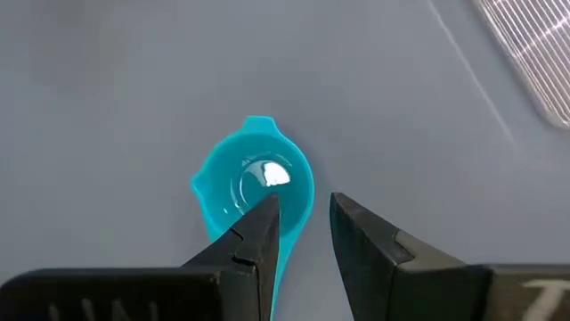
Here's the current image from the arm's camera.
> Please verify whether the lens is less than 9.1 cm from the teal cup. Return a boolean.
false
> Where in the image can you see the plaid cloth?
not visible
